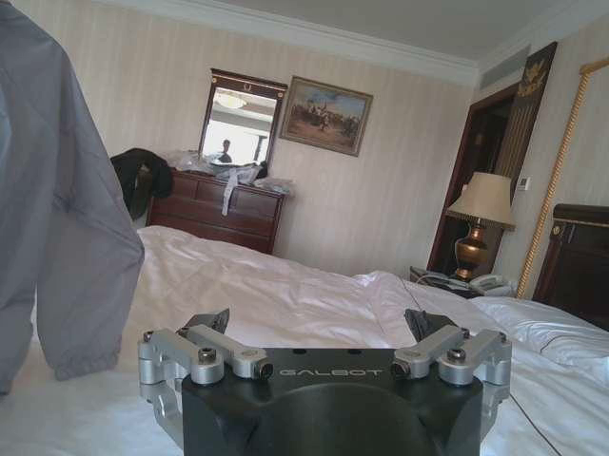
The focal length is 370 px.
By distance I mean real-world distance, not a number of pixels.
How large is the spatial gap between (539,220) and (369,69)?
2.208m

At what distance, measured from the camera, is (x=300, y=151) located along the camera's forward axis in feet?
12.214

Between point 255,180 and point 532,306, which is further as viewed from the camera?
point 255,180

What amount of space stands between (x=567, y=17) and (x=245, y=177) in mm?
2559

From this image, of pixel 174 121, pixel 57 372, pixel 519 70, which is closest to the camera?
pixel 57 372

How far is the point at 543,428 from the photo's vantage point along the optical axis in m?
0.640

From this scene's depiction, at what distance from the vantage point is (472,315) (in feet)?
4.607

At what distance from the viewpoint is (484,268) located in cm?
258.8

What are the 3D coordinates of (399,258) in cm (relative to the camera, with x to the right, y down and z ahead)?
(102.1, 29.0, 384.0)

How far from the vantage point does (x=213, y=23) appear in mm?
3587

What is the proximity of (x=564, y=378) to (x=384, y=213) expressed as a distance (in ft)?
9.728

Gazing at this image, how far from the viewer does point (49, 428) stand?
483 mm

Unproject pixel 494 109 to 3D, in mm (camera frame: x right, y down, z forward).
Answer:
(1745, -1091, 3320)

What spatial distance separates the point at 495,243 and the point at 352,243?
4.897 feet

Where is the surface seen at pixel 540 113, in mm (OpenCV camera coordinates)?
(1599, -784, 2457)

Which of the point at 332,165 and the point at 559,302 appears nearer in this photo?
the point at 559,302

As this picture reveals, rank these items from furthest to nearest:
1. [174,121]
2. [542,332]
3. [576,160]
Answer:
[174,121]
[576,160]
[542,332]

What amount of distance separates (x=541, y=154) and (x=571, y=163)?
307mm

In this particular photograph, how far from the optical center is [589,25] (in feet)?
7.138

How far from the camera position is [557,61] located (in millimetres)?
2395

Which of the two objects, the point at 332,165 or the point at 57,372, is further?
the point at 332,165

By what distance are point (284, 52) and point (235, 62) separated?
1.585 feet

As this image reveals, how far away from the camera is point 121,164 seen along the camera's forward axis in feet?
9.620
